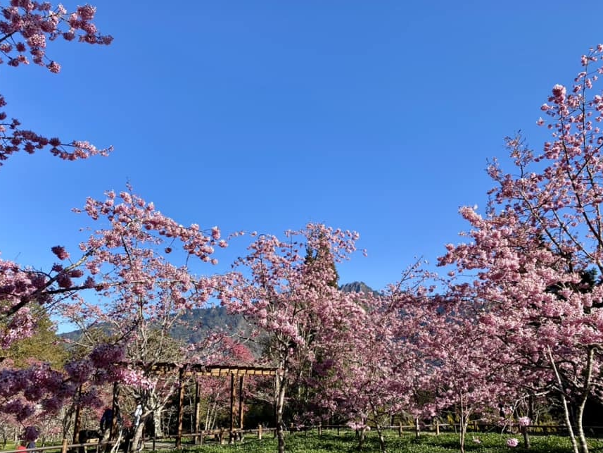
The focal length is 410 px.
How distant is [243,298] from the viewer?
1243 centimetres

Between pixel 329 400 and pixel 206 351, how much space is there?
6.01m

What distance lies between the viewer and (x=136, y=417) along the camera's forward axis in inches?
617

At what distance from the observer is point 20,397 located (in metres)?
4.00

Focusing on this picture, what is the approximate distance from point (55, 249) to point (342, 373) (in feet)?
55.9

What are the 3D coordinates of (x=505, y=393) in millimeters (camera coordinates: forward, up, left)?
(14559, -5792, -7070)

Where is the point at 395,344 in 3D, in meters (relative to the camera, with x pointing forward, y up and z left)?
(14.69, -4.17, -3.30)

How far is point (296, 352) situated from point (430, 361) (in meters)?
5.93

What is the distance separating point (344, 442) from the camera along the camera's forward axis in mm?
19053

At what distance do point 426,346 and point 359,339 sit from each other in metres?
2.52

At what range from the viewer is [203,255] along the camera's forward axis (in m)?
7.55

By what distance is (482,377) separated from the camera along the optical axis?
32.3 feet

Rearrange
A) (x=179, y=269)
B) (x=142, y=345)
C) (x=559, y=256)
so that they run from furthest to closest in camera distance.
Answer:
(x=142, y=345)
(x=179, y=269)
(x=559, y=256)

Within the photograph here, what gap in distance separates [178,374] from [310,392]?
12.2 m

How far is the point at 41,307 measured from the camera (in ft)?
16.9

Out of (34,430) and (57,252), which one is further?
(57,252)

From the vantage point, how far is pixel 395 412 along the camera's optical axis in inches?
495

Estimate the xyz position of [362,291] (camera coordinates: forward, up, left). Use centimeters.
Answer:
(1959, -308, -285)

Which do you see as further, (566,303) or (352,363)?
(352,363)

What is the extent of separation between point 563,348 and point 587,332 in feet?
4.52

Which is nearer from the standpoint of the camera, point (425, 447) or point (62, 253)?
point (62, 253)

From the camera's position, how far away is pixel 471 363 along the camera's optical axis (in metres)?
12.6

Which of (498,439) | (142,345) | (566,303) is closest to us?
(566,303)
